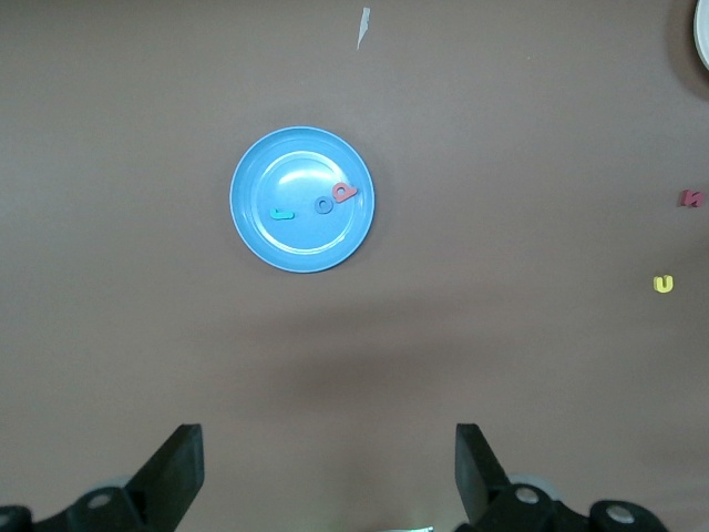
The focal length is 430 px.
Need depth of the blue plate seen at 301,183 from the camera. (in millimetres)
Looks like 599 millimetres.

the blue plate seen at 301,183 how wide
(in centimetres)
19.6 centimetres or so.

